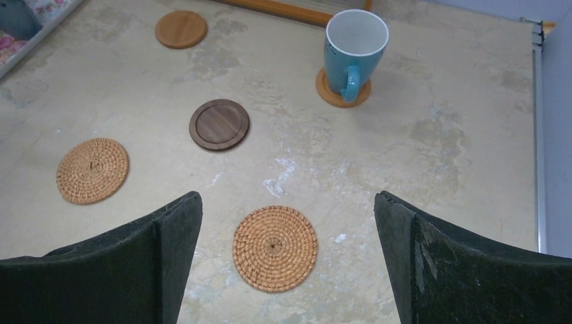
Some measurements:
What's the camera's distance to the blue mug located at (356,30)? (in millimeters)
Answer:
408 mm, roughly.
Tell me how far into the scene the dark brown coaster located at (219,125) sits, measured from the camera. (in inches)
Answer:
Somewhere near 17.3 in.
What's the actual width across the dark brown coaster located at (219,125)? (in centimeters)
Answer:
Around 8.9 cm across.
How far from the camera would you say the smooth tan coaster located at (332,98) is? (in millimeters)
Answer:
That's 461 mm.
